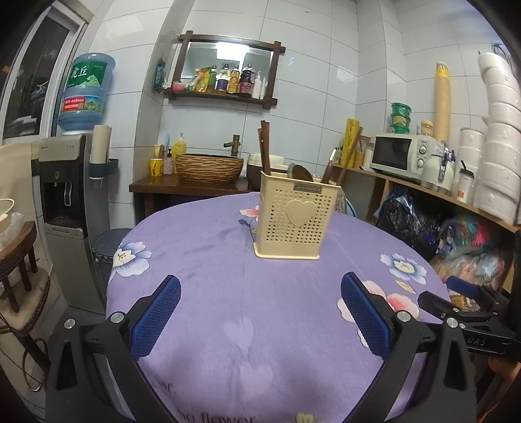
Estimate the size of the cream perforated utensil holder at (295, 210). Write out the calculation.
Actual size ≈ 13.3 cm
Opposite edges: (258, 214), (329, 221)
Size in pixels = √((329 - 258)² + (221 - 214)²) = 71 px
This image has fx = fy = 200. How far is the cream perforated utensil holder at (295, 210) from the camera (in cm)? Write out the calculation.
Depth = focal length · actual size / size in pixels = 200 · 13.3 / 71 = 37.5 cm
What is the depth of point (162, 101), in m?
1.04
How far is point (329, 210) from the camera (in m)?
0.35
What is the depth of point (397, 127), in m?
0.94
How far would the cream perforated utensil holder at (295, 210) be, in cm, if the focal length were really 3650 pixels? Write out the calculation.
Depth = focal length · actual size / size in pixels = 3650 · 13.3 / 71 = 683.7 cm
